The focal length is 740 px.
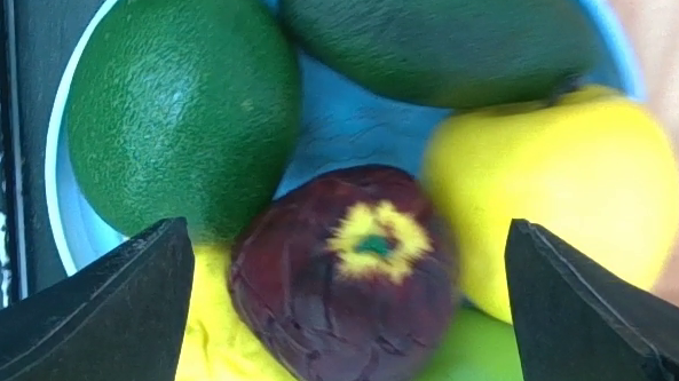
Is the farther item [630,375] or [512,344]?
[512,344]

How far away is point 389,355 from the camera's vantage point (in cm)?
18.5

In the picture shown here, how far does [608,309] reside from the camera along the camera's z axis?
96mm

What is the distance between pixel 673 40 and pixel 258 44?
0.16m

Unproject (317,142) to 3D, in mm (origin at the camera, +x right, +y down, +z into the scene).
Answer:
(-8, -18, 265)

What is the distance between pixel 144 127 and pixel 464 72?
3.40 inches

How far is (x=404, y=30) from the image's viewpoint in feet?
0.63

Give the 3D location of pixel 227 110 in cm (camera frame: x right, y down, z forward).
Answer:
(-3.0, -2.1, 19.6)

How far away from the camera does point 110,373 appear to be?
10.3 cm

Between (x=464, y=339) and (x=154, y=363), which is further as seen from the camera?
(x=464, y=339)

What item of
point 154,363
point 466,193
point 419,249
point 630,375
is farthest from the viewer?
point 466,193

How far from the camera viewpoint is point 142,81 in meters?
0.19

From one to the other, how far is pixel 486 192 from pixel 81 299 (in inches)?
5.14

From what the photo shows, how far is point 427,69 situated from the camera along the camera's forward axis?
198 mm

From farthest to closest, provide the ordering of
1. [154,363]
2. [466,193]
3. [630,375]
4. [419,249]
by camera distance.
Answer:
[466,193]
[419,249]
[154,363]
[630,375]

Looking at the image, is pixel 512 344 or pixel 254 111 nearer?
pixel 254 111

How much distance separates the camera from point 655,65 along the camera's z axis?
0.27 meters

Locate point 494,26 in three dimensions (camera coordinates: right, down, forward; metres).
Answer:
(0.042, -0.044, 0.196)

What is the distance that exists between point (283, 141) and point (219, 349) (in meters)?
0.07

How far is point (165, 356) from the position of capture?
0.13m

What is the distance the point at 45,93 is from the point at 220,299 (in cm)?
9.7

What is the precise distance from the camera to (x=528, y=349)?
131 mm
